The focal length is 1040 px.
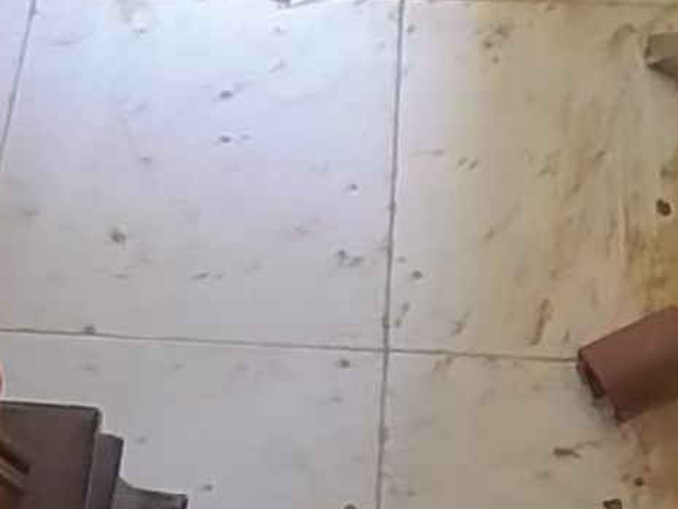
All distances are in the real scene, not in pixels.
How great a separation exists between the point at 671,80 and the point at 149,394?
58.5 cm

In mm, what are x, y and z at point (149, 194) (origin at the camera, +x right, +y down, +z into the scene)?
(-184, -58, 1007)

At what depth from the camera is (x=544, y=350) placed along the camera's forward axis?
92.8 cm

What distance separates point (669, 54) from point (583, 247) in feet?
0.727

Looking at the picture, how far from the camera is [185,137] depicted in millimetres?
1022

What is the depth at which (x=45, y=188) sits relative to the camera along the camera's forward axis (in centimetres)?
100.8

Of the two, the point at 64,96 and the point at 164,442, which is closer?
the point at 164,442

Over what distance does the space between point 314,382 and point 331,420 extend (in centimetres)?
3.7

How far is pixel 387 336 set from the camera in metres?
0.935

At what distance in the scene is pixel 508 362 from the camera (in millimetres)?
926

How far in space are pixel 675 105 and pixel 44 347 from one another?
64.1cm

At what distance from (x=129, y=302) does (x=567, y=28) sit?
0.521 metres

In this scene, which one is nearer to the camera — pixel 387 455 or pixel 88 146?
pixel 387 455

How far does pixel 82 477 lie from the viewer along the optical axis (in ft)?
1.996

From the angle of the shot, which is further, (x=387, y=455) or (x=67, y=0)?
(x=67, y=0)

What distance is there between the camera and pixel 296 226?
97.9cm

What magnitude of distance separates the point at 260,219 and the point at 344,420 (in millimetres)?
212

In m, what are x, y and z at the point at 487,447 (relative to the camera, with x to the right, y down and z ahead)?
(0.129, 0.166, 0.896)

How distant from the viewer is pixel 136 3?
1.078m

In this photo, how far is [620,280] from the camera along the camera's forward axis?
956 mm

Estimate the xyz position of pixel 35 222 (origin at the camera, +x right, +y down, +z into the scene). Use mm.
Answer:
(-290, -31, 990)
